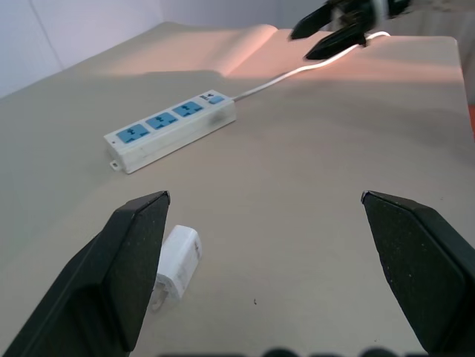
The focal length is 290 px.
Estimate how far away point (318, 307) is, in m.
0.211
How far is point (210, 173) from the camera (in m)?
0.337
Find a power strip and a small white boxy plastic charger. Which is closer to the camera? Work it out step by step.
Power strip: at (141, 143), depth ≈ 34.6 cm
Small white boxy plastic charger: at (180, 254), depth ≈ 21.8 cm
Compare the depths: 21.8 < 34.6
Answer: small white boxy plastic charger
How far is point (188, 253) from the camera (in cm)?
22.5
